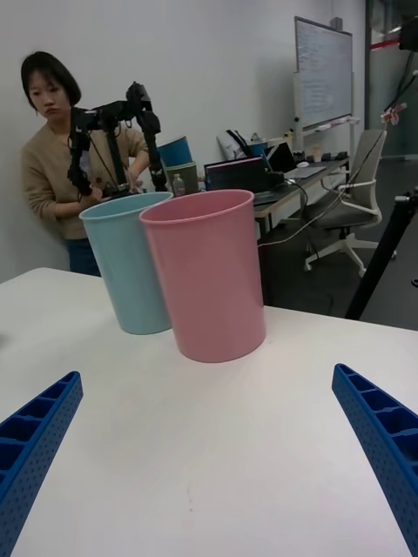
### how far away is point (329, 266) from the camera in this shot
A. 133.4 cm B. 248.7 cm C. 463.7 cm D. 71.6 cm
B

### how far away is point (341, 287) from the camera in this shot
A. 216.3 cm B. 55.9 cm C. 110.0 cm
A

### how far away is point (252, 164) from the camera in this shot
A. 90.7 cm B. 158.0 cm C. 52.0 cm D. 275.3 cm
B

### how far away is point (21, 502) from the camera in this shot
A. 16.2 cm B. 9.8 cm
B

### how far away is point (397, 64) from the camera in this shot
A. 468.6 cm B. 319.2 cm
A

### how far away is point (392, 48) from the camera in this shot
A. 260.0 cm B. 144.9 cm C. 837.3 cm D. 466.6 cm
D

